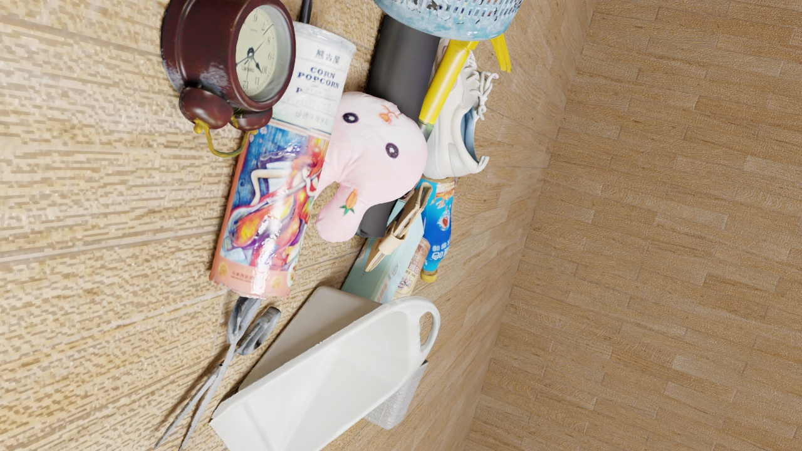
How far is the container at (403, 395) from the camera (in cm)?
95.9
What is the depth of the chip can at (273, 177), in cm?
47.0
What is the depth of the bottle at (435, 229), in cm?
95.6
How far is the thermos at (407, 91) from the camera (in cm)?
64.6
